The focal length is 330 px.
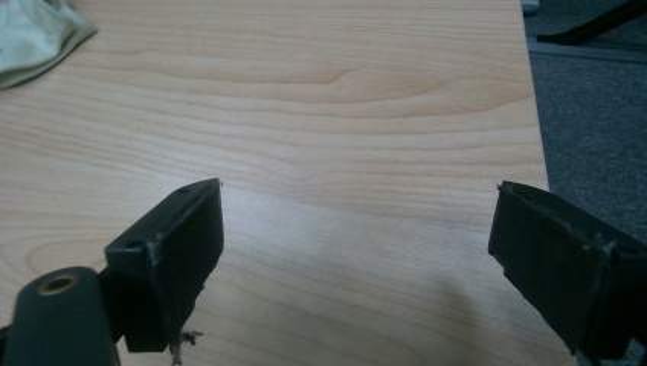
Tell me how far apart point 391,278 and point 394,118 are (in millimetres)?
78

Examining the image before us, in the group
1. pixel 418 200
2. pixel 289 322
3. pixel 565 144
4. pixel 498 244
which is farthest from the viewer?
pixel 565 144

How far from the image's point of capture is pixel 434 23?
0.655ft

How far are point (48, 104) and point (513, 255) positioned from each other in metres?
0.237

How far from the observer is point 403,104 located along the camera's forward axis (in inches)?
6.48

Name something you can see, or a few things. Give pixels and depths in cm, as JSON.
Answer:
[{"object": "sock", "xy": [34, 37], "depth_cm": 21.7}]

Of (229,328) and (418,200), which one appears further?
(418,200)

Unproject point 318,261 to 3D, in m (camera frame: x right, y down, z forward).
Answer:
(-0.002, 0.029, 0.124)

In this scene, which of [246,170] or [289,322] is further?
[246,170]

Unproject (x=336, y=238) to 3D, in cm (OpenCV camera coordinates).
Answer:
(0.5, 2.2, 12.8)

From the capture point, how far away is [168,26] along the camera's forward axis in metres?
0.223

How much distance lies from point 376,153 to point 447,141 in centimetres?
3.3

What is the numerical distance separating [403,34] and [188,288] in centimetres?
18.3

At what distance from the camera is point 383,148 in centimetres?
15.1

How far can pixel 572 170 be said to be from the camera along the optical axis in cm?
89.8

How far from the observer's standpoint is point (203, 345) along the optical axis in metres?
0.110

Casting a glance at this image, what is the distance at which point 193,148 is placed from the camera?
0.523 ft

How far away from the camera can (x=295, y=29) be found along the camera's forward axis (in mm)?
208
